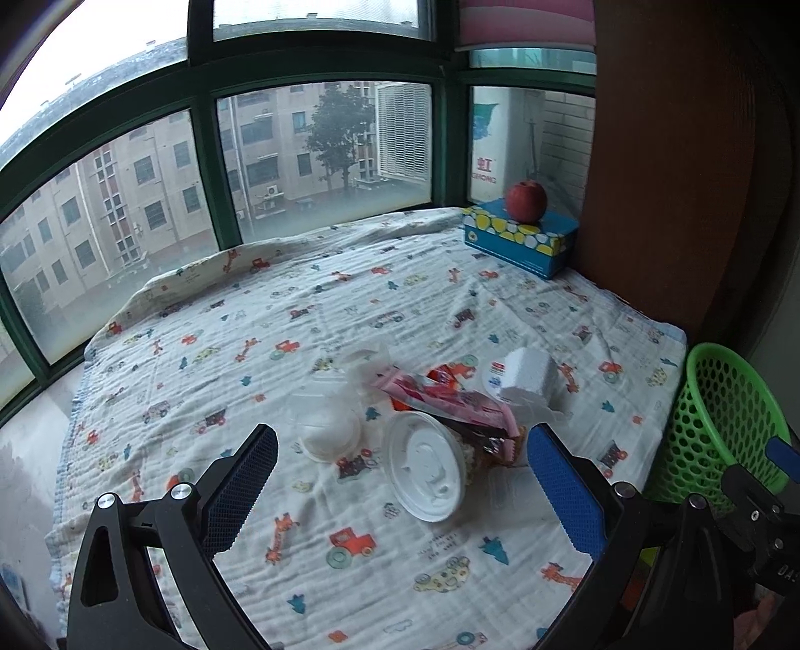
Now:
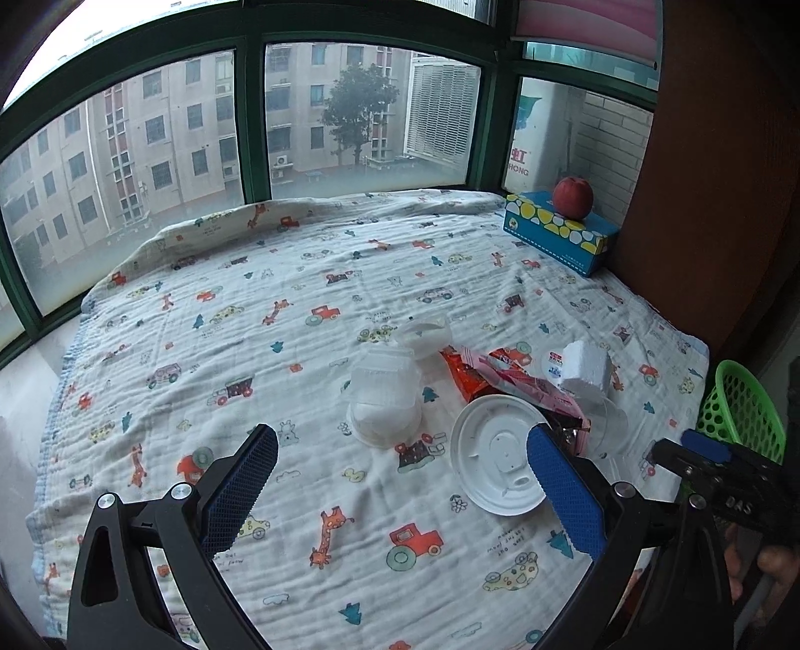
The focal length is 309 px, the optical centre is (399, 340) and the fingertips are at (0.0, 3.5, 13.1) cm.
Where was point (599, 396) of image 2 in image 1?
[540, 401]
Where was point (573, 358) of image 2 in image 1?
[511, 367]
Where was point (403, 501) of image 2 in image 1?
[342, 508]
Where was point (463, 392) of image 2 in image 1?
[395, 410]
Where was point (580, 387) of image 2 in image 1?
[517, 395]
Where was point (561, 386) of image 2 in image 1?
[500, 396]
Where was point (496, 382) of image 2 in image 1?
[405, 400]
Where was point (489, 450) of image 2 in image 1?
[414, 461]
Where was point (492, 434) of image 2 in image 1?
[415, 447]
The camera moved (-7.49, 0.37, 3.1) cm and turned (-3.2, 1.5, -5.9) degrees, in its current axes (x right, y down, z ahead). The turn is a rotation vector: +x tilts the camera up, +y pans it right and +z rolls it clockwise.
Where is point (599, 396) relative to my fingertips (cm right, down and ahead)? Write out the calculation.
Match in image 1: (540, 401)
Lens distortion: too large to triangulate
Depth ≈ 26.4 cm
Right of the camera ≈ 20.5 cm
Down from the camera ≈ 5.7 cm
From the fingertips = (right, down, depth) - fingertips = (20.5, 5.7, 26.4) - (0.0, 3.5, 13.1) = (20.5, 2.2, 13.3) cm
Is that point where the fingertips would close? no
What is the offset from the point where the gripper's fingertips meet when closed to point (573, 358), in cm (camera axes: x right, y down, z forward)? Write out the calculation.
Match in image 1: (511, 367)
Lens distortion: too large to triangulate
Depth ≈ 29.2 cm
Right of the camera ≈ 18.7 cm
Down from the camera ≈ 2.0 cm
From the fingertips = (right, down, depth) - fingertips = (18.7, 2.0, 29.2) - (0.0, 3.5, 13.1) = (18.7, -1.5, 16.1) cm
Is that point where the fingertips would close? no
